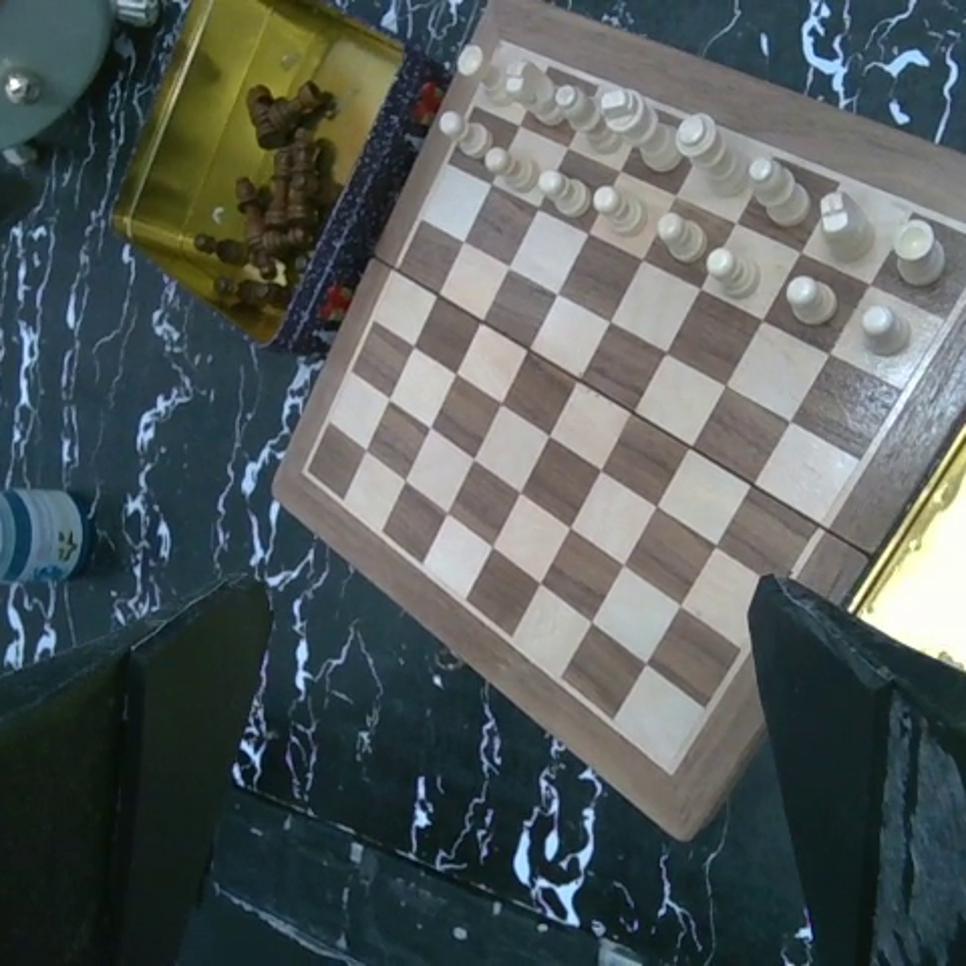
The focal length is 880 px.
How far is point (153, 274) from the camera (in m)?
0.579
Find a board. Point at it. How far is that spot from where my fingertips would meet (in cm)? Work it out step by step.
Where the fingertips would meet: pixel (502, 595), depth ~ 14.9 cm
Board: pixel (598, 443), depth ~ 38.3 cm
Forward = object depth - fingertip depth = 38.3 - 14.9 = 23.4 cm
Right of the fingertips ~ 3.0 cm
Down from the fingertips ~ -3.9 cm
Distance = sqrt(forward**2 + right**2 + down**2) = sqrt(23.4**2 + 3.0**2 + (-3.9)**2) = 23.9 cm
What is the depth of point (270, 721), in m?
0.515
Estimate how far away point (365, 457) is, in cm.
45.0
